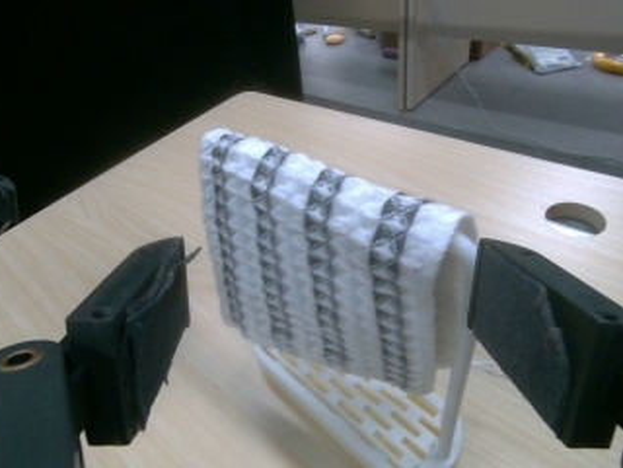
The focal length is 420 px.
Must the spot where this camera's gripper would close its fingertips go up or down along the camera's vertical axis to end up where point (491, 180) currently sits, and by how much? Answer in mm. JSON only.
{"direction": "up", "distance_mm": 65}

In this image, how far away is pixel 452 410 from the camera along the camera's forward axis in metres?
0.210

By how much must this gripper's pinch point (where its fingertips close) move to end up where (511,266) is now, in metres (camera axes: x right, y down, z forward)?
(0.037, 0.000, -0.026)

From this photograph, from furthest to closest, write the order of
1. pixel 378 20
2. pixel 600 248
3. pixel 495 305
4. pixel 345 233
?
pixel 378 20, pixel 600 248, pixel 345 233, pixel 495 305

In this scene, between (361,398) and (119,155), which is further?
(119,155)

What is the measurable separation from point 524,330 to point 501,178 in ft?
1.404

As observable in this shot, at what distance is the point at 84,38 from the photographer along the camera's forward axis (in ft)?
3.492

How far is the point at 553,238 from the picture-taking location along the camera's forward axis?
39.7cm

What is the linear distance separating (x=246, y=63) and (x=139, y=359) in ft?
5.344

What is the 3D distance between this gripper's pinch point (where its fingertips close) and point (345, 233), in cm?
5.4

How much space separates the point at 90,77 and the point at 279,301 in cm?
115.0

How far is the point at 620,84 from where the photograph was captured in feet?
5.800

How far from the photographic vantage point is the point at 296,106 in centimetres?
65.9

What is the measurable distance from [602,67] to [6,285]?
2.252 m

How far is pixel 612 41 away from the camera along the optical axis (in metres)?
1.304

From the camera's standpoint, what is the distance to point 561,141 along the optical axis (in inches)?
60.62

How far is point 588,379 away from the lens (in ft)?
0.226

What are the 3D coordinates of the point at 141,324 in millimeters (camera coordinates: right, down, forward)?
(-28, 15, 69)

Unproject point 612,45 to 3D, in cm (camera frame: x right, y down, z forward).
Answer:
(90.0, -56.5, 131.1)

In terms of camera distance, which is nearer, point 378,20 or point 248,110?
point 248,110

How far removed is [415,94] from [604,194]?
1486 mm

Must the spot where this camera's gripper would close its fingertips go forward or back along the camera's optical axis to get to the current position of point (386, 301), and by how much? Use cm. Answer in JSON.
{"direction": "forward", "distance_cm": 5.7}

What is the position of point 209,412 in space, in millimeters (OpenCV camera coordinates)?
(-77, 133, 312)

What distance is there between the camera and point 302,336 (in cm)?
23.8

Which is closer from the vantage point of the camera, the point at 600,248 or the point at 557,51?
the point at 600,248

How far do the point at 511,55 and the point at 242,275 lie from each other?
2.273 m

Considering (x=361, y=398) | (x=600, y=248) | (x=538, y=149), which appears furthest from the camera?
(x=538, y=149)
